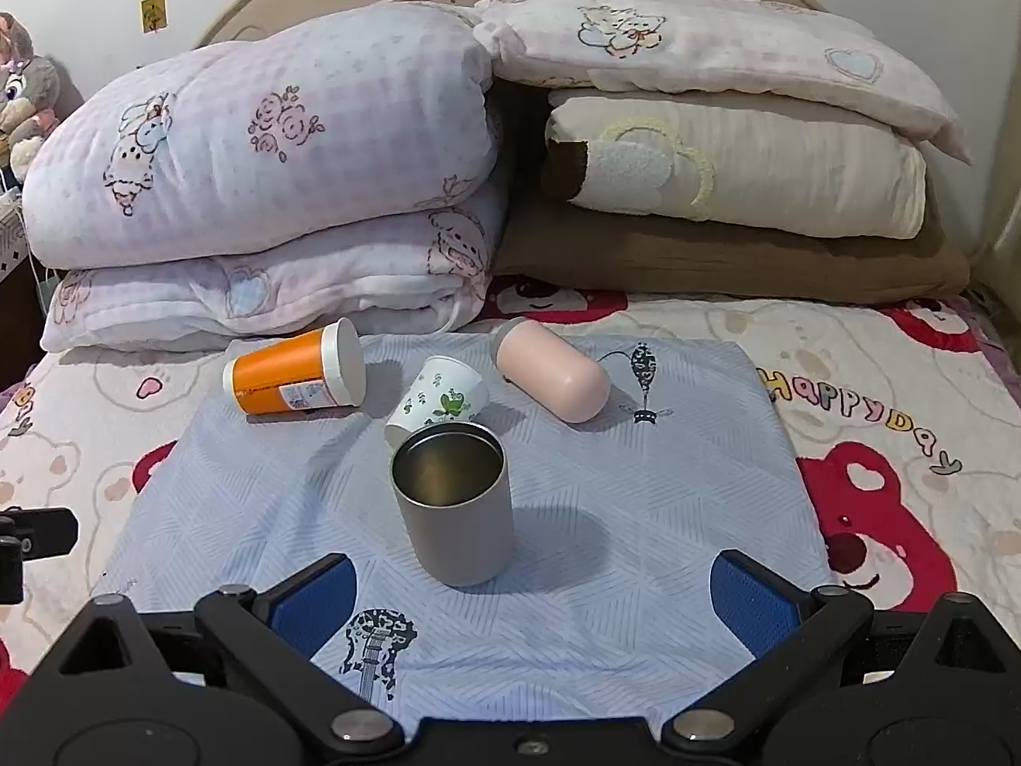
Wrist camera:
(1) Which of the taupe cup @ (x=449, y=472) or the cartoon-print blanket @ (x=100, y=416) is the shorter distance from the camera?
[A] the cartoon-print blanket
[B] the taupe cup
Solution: [B]
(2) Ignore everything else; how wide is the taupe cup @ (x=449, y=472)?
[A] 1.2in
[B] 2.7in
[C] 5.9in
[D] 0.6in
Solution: [B]
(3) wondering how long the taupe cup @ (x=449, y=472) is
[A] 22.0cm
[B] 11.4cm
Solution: [B]
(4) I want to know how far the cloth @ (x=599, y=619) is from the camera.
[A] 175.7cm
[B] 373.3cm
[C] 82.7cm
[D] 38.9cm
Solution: [D]
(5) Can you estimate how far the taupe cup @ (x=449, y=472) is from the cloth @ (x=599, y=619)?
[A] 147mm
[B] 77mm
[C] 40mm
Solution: [A]
